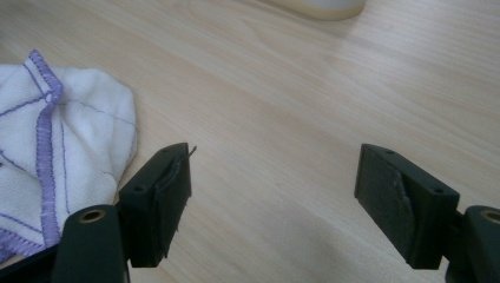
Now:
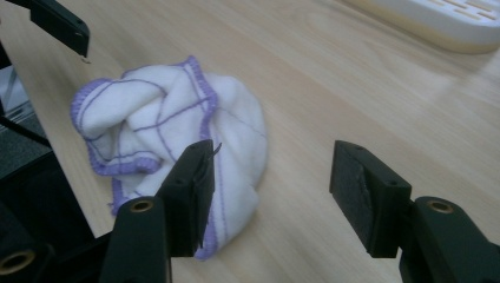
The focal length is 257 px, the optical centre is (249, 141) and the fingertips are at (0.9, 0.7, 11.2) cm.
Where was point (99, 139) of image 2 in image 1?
out of view
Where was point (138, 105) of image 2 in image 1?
out of view
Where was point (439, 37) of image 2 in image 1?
[308, 8]
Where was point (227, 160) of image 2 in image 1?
[73, 151]
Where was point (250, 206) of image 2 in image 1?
[102, 194]
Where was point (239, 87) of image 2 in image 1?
[100, 78]
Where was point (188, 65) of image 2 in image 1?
[29, 60]
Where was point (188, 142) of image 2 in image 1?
[26, 139]
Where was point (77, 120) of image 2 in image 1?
out of view
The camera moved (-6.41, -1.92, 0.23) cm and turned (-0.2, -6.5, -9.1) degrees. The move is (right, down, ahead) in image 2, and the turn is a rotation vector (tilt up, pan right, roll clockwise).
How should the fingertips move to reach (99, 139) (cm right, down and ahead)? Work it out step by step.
In image 1: out of view, so can't triangulate
Depth by eye: about 14.8 cm
Right of the camera = (x - centre x) * depth / focal length = (99 - 249) * 14.8 / 257 = -8.6 cm
Down from the camera = (y - centre y) * depth / focal length = (139 - 141) * 14.8 / 257 = -0.1 cm
Offset = (right, down, depth) - fingertips = (-8.6, -0.1, 14.8) - (0.9, 0.7, 11.2) = (-9.5, -0.8, 3.6) cm
If I closed now, would that point be between the fingertips? no
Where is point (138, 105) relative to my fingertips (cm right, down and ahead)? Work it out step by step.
In image 1: out of view, so can't triangulate
Depth by eye: about 14.5 cm
Right of the camera = (x - centre x) * depth / focal length = (138 - 249) * 14.5 / 257 = -6.3 cm
Down from the camera = (y - centre y) * depth / focal length = (105 - 141) * 14.5 / 257 = -2.0 cm
Offset = (right, down, depth) - fingertips = (-6.3, -2.0, 14.5) - (0.9, 0.7, 11.2) = (-7.2, -2.7, 3.3) cm
If I closed now, would that point be between the fingertips? no
